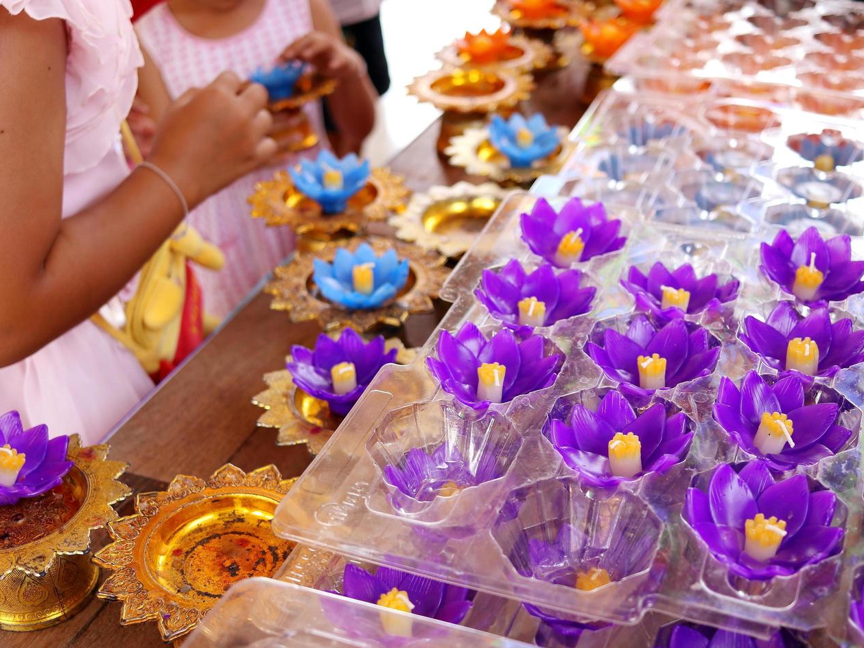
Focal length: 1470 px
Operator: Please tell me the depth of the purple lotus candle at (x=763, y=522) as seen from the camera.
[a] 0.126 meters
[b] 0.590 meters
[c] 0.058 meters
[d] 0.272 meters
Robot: b
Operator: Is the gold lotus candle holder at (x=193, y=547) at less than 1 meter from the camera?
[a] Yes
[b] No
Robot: a
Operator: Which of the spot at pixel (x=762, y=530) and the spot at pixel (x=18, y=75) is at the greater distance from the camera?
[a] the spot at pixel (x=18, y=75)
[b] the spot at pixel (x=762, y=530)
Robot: a
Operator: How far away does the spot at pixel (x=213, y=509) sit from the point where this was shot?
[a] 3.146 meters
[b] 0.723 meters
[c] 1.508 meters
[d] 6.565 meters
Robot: b
